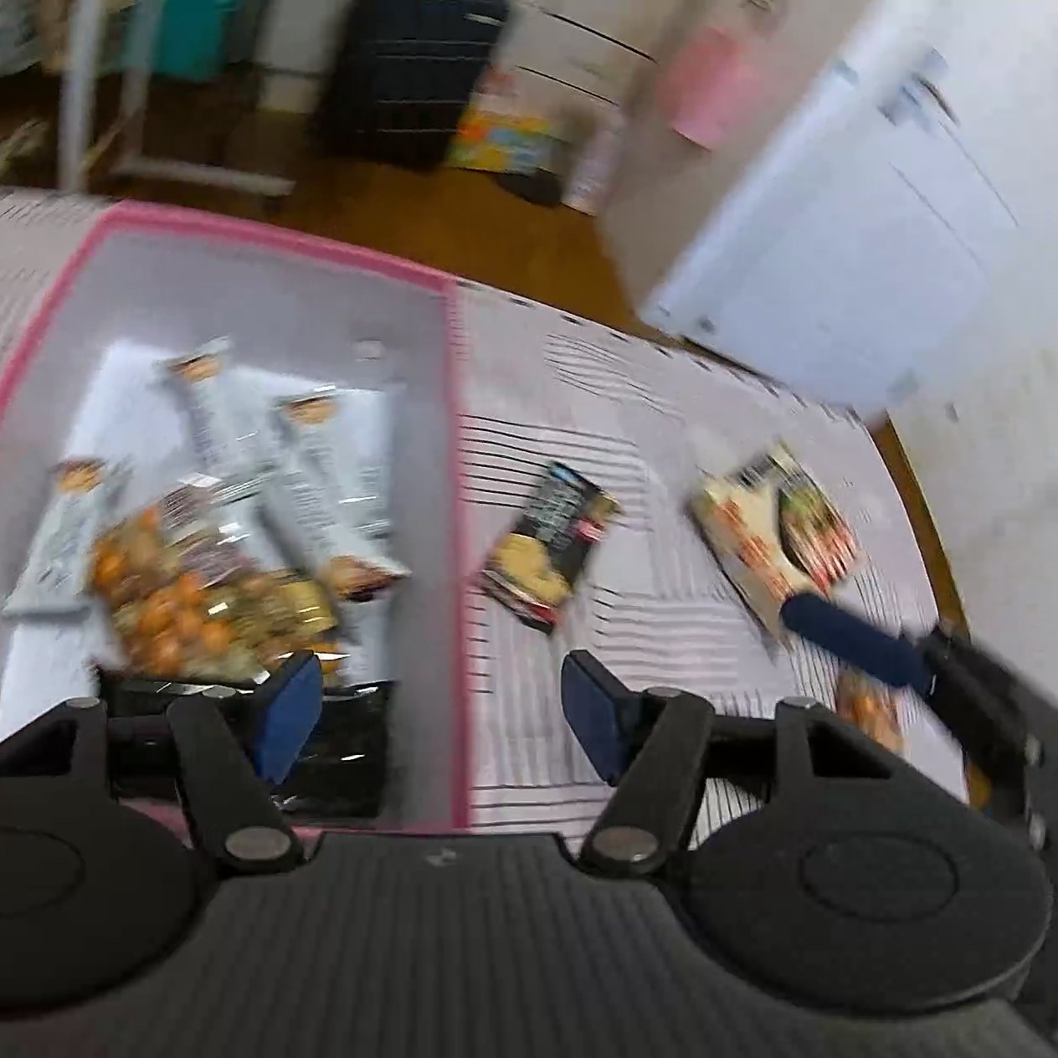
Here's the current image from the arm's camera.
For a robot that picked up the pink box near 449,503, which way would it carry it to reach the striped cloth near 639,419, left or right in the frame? Right.
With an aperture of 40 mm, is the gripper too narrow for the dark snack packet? Yes.
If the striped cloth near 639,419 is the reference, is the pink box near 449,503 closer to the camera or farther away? Closer.
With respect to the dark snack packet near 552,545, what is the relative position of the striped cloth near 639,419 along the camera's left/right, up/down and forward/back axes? Right by 98 mm; up by 99 mm; forward by 114 mm.
